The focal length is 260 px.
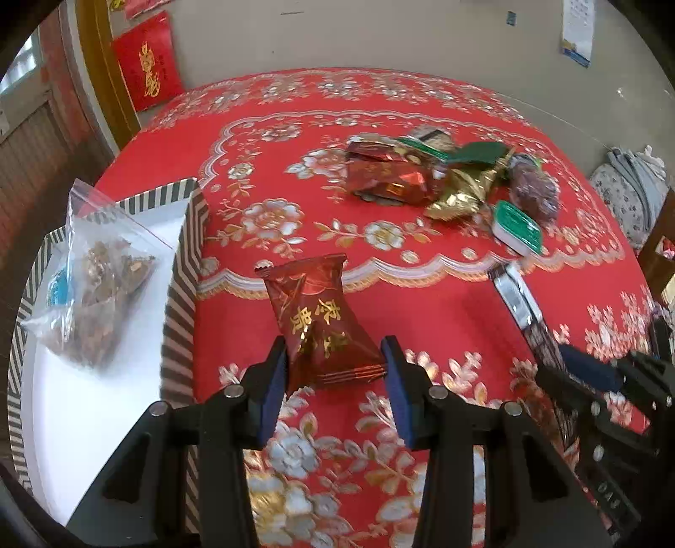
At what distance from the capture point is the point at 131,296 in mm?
150

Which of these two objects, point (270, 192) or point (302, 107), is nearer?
point (270, 192)

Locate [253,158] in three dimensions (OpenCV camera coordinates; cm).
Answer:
(-8.4, -12.4, 23.9)

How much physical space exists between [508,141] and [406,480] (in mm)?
454

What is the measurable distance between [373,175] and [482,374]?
16.8 centimetres

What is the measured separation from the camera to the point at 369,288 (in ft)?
0.540

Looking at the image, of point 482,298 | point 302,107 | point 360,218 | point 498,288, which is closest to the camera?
point 498,288

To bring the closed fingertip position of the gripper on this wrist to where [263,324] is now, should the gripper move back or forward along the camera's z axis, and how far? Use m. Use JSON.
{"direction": "forward", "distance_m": 0.020}

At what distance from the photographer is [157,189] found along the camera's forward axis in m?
0.162

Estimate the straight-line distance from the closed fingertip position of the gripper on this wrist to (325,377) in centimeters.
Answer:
2.7

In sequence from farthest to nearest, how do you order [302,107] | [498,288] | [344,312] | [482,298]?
1. [302,107]
2. [482,298]
3. [498,288]
4. [344,312]

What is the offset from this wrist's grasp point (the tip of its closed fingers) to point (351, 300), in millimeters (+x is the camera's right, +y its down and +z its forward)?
(11, -21, 30)

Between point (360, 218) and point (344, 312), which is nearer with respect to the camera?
point (344, 312)

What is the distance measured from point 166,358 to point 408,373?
0.364 feet

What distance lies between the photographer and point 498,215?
7.07 inches

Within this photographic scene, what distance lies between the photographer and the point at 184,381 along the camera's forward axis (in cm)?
11.6

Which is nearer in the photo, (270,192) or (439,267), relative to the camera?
(439,267)

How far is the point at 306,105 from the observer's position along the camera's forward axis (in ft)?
1.040

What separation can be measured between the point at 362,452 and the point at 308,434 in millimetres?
30

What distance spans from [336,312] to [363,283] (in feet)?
0.206

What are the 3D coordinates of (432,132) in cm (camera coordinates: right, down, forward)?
(10.8, -16.0, 23.9)

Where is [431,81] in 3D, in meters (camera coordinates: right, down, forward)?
(0.223, -0.453, 0.438)

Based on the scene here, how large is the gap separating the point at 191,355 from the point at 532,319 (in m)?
0.206

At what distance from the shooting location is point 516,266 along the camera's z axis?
177 millimetres

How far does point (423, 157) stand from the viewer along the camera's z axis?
23.7 centimetres

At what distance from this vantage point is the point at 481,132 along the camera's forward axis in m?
0.305

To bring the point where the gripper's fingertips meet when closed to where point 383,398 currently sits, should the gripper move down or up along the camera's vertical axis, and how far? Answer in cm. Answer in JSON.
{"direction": "down", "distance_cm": 3.1}
